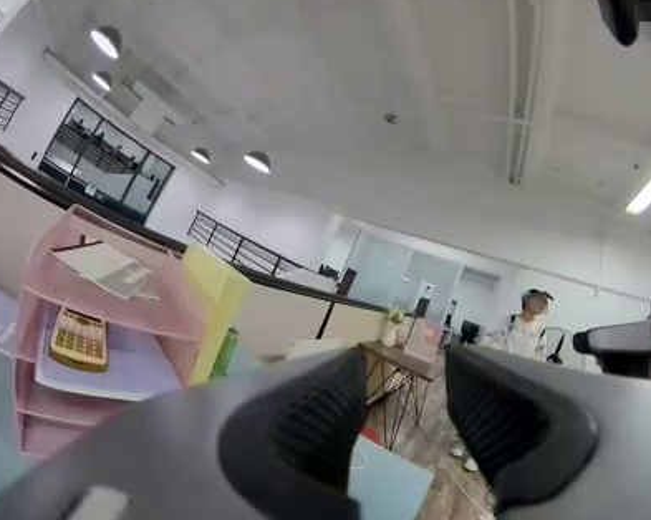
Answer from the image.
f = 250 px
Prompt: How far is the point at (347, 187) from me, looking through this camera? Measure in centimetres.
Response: 463.2 cm.

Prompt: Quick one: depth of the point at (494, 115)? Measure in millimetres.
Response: 2240 mm.

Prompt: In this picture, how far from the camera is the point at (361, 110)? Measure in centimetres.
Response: 355.4 cm.

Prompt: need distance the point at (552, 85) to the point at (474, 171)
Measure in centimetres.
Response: 213.4 cm.

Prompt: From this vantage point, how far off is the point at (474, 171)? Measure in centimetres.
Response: 338.1 cm.

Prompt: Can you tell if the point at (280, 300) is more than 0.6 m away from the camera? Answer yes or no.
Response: Yes.

